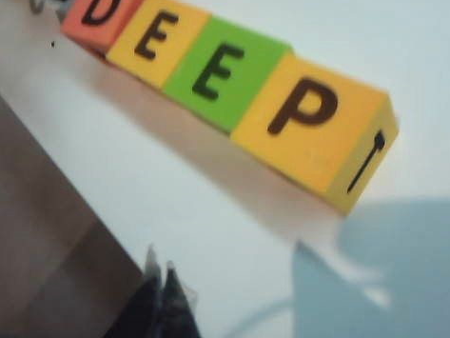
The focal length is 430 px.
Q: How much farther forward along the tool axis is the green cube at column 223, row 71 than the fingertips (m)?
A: The fingertips would draw level with the green cube at column 223, row 71 after a forward move of 0.13 metres.
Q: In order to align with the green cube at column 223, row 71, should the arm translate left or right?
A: For alignment with the green cube at column 223, row 71, the direction of travel is right.
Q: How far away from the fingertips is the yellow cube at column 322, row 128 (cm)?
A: The yellow cube at column 322, row 128 sits 11 centimetres from the gripper's fingertips.
